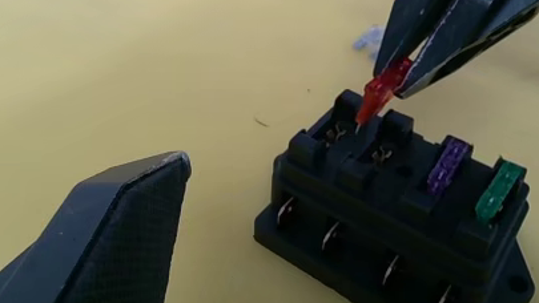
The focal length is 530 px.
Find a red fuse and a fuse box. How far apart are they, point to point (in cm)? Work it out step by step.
Red fuse: pixel (378, 92), depth ≈ 13.8 cm
Fuse box: pixel (405, 235), depth ≈ 12.9 cm
Offset across the image ≈ 3.6 cm
Depth offset = 13.8 − 12.9 = 0.9 cm
Distance = √(offset across the image² + depth offset²) = √(3.6² + 0.9²) = 3.7 cm
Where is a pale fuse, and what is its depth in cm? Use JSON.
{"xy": [365, 40], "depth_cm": 23.5}
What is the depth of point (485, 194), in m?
0.126
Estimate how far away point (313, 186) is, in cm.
14.0
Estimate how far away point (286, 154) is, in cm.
14.5
